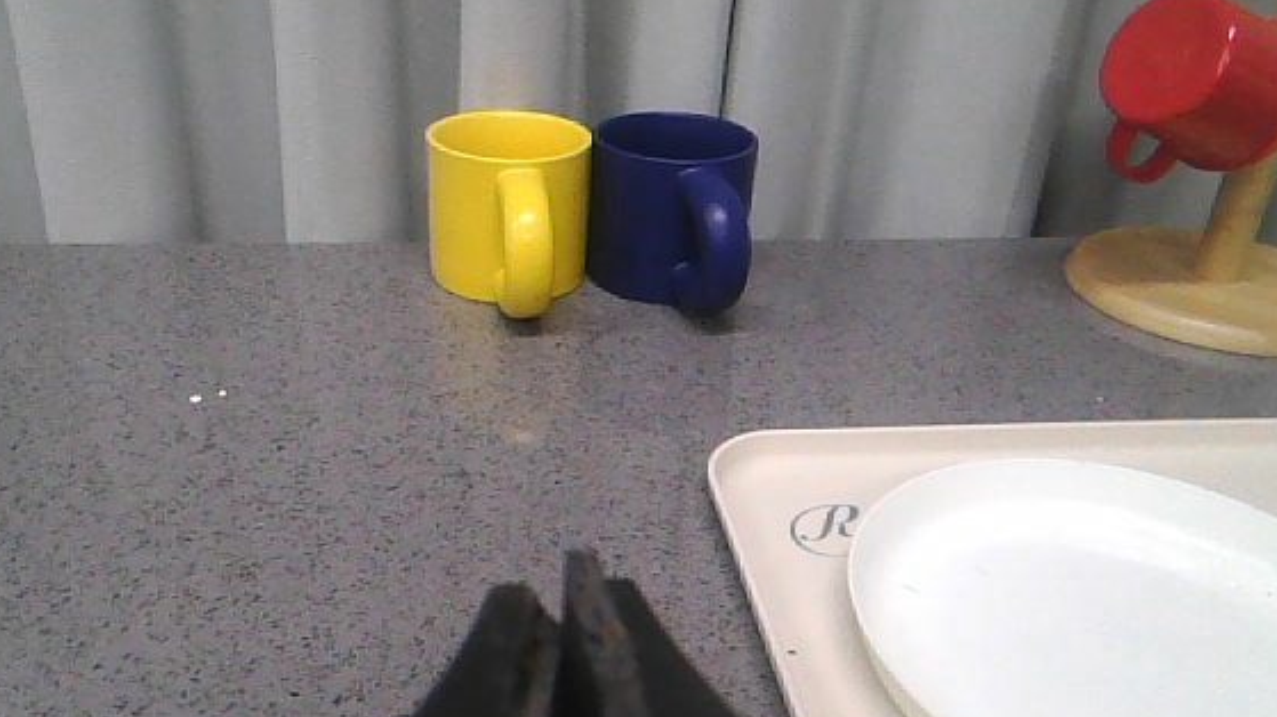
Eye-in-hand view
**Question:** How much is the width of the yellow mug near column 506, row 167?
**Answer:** I'd put it at 8.3 centimetres.

